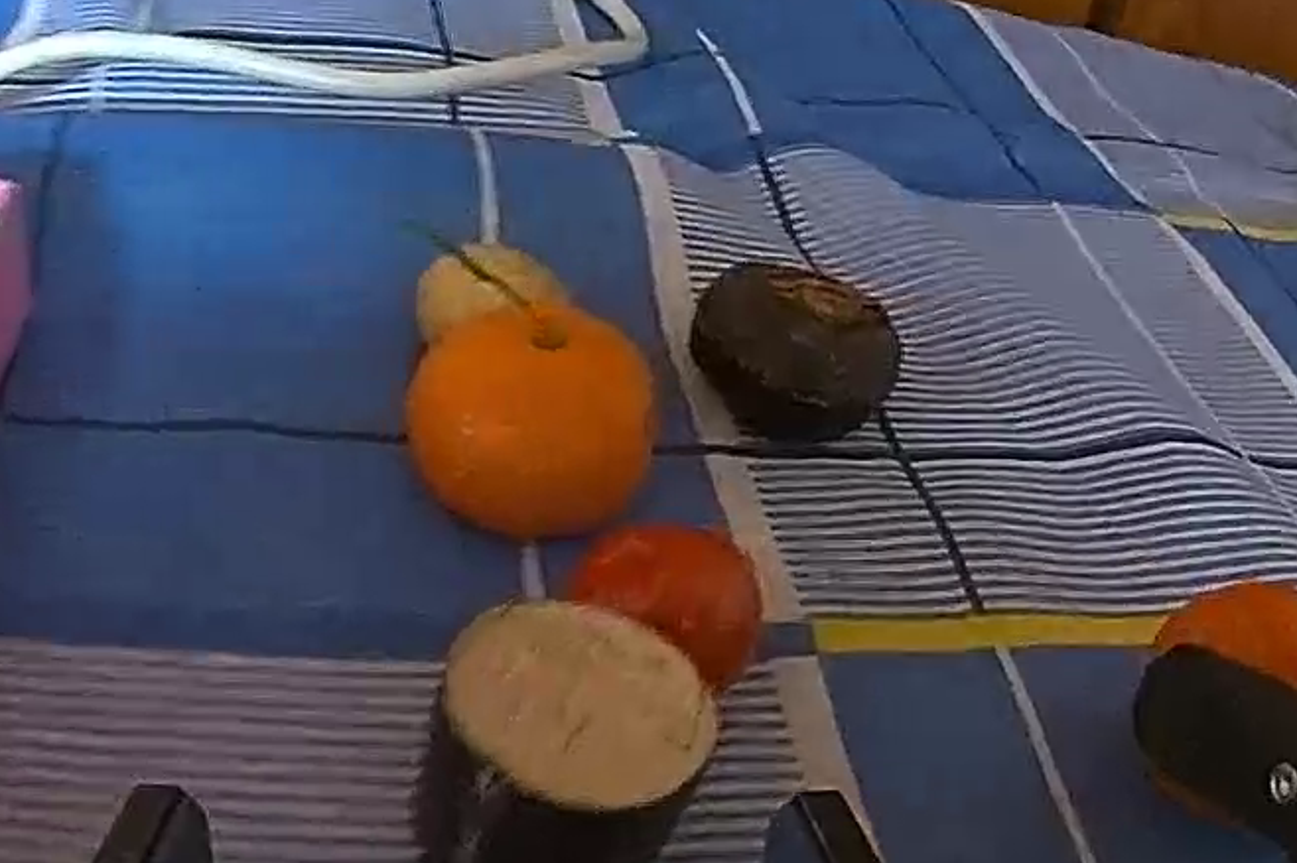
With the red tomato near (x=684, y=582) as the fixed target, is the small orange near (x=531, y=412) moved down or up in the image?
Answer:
Down
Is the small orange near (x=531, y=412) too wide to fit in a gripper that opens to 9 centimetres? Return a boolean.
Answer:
False
